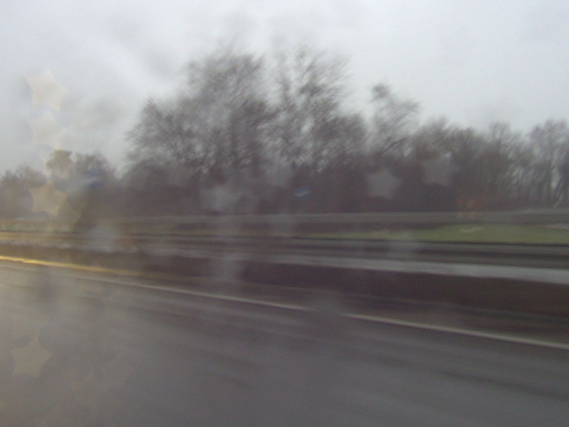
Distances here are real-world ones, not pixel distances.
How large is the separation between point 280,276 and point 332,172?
48810 millimetres

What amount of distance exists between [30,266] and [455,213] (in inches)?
494

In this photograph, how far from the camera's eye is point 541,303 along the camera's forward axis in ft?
21.6

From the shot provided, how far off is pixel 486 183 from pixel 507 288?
1625 mm

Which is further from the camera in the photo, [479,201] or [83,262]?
[83,262]

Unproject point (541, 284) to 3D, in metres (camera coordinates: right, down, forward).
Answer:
(4.09, 1.10, 7.45)

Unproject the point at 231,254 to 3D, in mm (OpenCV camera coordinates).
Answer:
(-1390, 1022, 11541)

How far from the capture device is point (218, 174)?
143 ft

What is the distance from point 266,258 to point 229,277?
1.12 m

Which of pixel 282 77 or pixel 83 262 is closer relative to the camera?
pixel 282 77

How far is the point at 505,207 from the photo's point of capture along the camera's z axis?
24.2 feet

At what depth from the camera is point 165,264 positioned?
11.4 m

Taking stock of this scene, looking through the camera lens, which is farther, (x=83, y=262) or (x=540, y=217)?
(x=83, y=262)

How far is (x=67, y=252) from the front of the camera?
51.6 ft

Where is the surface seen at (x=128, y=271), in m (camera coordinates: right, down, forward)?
(-4.03, 1.44, 11.23)

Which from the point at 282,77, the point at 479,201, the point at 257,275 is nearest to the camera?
the point at 282,77

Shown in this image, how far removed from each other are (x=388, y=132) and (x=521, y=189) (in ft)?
135

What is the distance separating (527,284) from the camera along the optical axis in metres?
7.49

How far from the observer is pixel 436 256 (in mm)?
7742

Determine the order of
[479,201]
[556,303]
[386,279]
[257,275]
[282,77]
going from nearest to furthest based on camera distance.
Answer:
[282,77]
[556,303]
[479,201]
[386,279]
[257,275]

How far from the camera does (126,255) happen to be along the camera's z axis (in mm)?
13313

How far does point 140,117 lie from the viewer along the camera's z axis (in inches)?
111

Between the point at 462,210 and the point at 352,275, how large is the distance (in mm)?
2192
